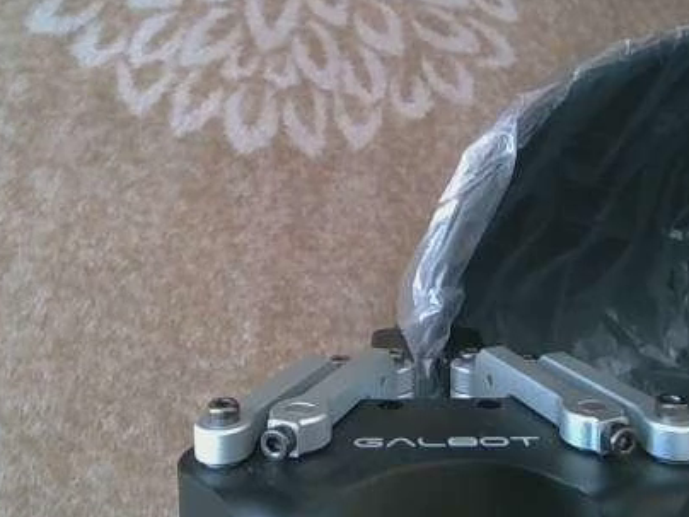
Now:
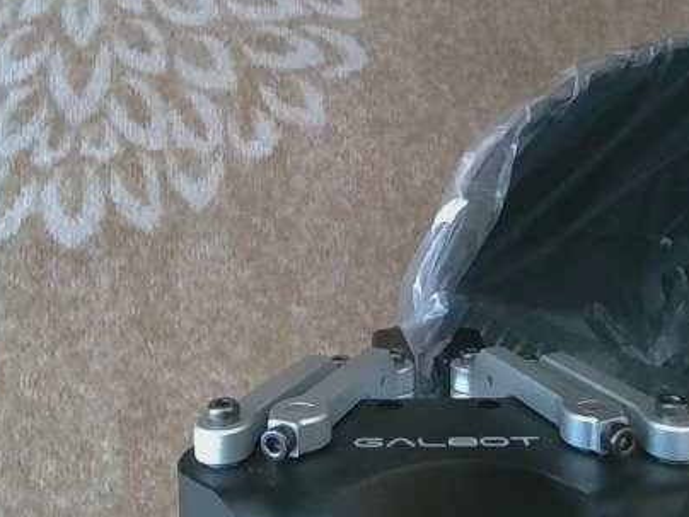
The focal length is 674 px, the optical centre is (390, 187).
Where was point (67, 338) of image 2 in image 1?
[228, 229]
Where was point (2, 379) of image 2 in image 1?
[169, 249]
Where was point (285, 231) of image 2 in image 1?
[424, 186]
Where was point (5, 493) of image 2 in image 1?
[158, 345]
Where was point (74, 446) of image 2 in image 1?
[220, 320]
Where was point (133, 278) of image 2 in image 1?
[291, 193]
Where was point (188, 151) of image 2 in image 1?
[354, 97]
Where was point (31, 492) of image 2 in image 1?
[179, 349]
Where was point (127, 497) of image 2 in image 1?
[258, 373]
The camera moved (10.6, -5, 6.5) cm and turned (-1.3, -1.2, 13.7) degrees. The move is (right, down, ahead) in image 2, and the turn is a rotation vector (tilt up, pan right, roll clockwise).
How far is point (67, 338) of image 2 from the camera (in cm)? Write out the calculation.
In image 1: (228, 229)
Lens distortion: small
Corrected for the turn = (228, 229) rotated by (1.3, 1.2, -13.7) degrees = (256, 249)
Parallax in x = 256 − 67 = 189 px
Pixels from centre = 256 − 390 = -134 px
Depth = (focal length × move right − pixels from centre × move ahead) ÷ parallax = (674 × 10.6 − (-134) × 6.5) ÷ 189 = (7144.4 − (-871)) ÷ 189 = 8015.4 ÷ 189 = 42.4 cm
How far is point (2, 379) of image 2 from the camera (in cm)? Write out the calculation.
In image 1: (169, 249)
Lens distortion: small
Corrected for the turn = (169, 249) rotated by (1.3, 1.2, -13.7) degrees = (204, 282)
Parallax in x = 204 − 2 = 202 px
Pixels from centre = 204 − 390 = -186 px
Depth = (focal length × move right − pixels from centre × move ahead) ÷ parallax = (674 × 10.6 − (-186) × 6.5) ÷ 202 = (7144.4 − (-1209)) ÷ 202 = 8353.4 ÷ 202 = 41.4 cm
